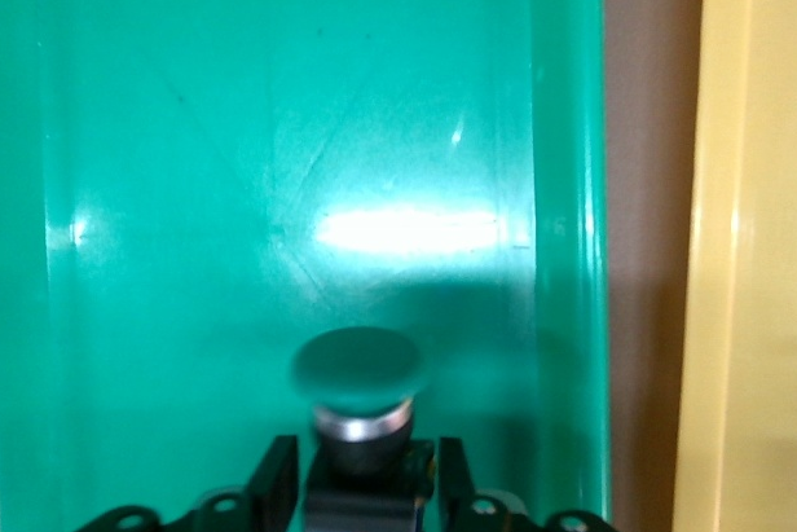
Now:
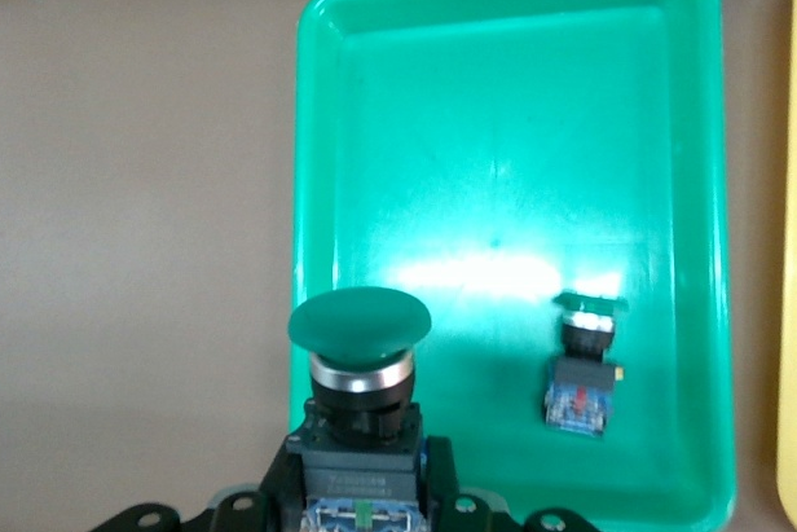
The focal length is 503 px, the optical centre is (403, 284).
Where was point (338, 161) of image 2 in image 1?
[42, 104]
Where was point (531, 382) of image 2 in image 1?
hidden
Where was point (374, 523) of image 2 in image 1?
moved
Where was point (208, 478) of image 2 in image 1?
out of view
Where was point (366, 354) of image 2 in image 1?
moved
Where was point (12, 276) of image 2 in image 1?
out of view
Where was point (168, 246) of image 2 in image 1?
out of view
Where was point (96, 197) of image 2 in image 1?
out of view
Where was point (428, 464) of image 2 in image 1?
on the gripper
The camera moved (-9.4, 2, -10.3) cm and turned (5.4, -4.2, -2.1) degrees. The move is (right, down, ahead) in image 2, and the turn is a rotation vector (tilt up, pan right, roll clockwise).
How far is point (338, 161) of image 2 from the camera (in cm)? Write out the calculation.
In image 1: (42, 104)
Lens distortion: small
With the camera's turn undone = (42, 104) rotated by (-5.4, 4.2, 2.1) degrees = (110, 151)
Parallax in x = 110 - 338 = -228 px
Pixels from centre = 110 - 403 = -293 px
Depth = (focal length * move right - pixels from centre * move ahead) / parallax = (503 * (-9.4) - (-293) * (-10.3)) / (-228) = (-4728.2 - 3017.9) / (-228) = -7746.1 / (-228) = 34.0 cm
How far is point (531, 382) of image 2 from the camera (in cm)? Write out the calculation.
In image 1: hidden, so can't triangulate
Depth by eye ≈ 30.8 cm
